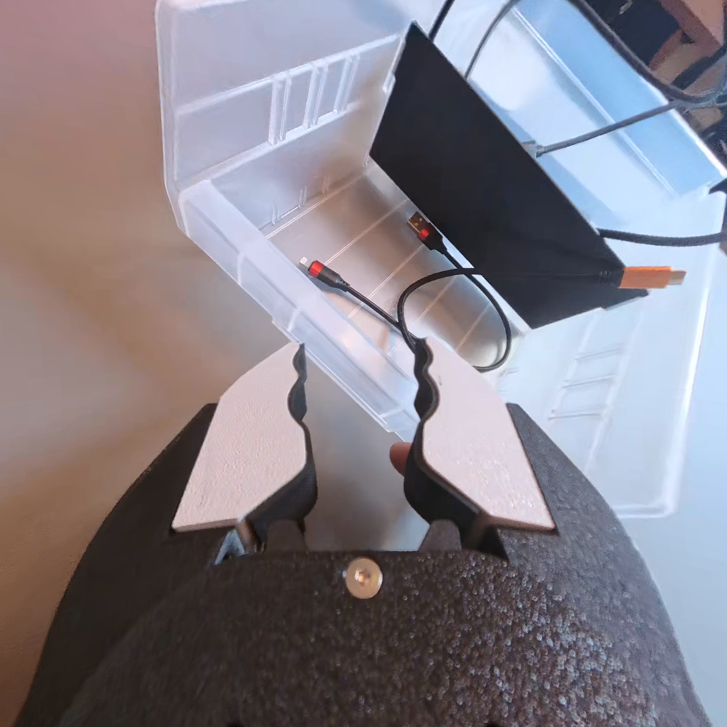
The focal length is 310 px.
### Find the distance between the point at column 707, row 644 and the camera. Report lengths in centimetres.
22.7 cm.

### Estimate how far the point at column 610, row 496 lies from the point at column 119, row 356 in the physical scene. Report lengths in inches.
8.6 in.

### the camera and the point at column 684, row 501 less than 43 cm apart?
Yes.

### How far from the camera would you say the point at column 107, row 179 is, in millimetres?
163 mm.

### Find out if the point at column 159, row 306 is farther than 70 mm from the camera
Yes.

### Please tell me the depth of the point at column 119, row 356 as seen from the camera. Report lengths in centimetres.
14.3 cm.

